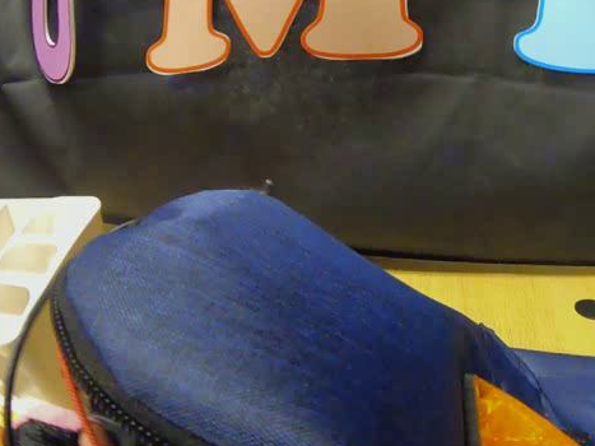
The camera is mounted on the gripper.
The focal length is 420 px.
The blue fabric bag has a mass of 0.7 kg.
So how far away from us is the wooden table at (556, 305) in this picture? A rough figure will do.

419 mm

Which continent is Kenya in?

Kenya is in Africa.

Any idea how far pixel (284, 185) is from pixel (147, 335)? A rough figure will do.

484 mm

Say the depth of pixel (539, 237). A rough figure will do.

500 mm

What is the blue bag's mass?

0.7 kg

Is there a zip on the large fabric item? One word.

Yes

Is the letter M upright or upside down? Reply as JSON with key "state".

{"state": "upright"}

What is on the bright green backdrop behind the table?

The backdrop is black, not green, and it has large colourful letters on it.

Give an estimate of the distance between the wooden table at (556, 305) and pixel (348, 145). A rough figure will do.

351 mm

